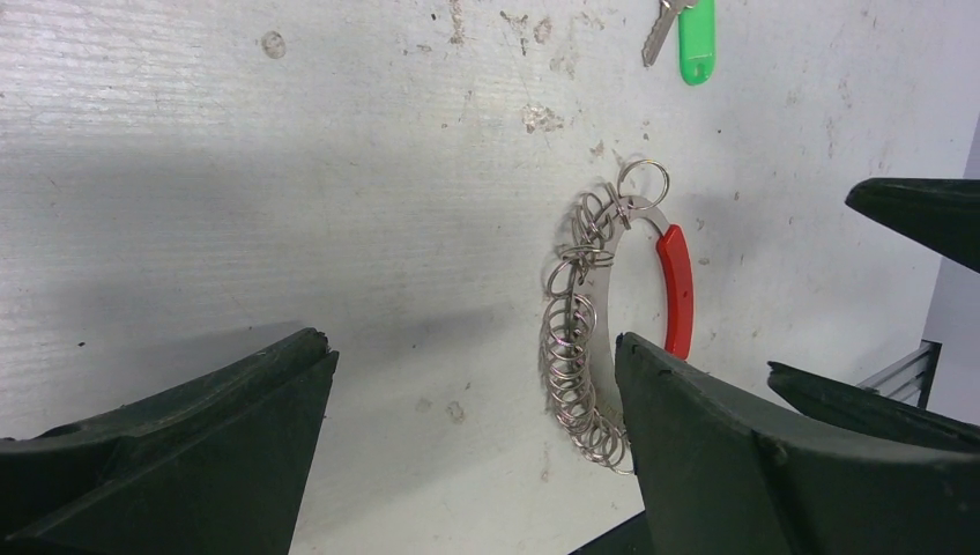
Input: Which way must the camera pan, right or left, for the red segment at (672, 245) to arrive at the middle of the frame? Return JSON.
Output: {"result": "right"}
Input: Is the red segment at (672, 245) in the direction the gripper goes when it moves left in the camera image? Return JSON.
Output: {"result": "no"}
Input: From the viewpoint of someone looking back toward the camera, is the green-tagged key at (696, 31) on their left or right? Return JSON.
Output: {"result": "left"}
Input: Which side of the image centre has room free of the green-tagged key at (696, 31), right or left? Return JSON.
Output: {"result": "left"}
